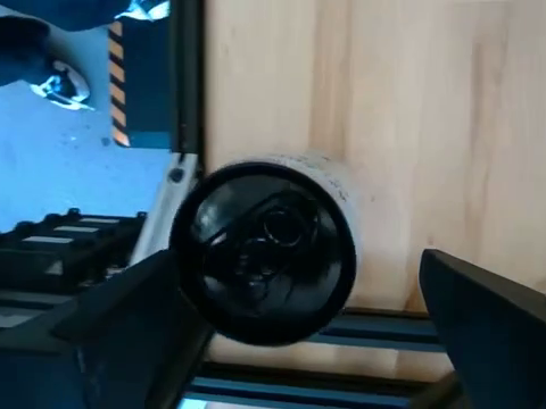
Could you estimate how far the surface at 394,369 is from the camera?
26.5cm
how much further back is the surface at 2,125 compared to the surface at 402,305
81.8cm
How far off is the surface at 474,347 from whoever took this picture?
8.0cm
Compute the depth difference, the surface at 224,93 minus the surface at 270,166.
15.3cm
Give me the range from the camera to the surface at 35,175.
109.7cm
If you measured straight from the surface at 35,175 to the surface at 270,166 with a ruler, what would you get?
123.1cm
